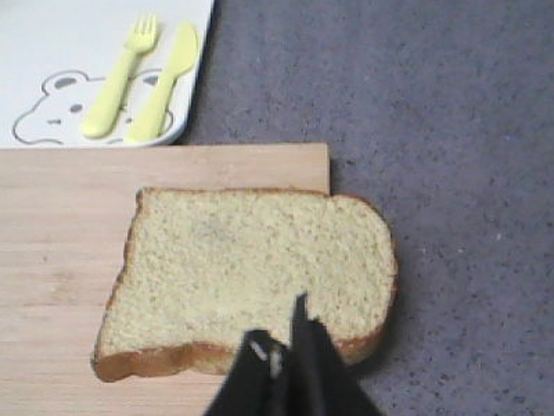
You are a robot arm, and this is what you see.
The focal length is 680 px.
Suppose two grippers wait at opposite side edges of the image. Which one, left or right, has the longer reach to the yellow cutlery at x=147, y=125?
right

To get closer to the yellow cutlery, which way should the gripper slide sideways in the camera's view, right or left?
left

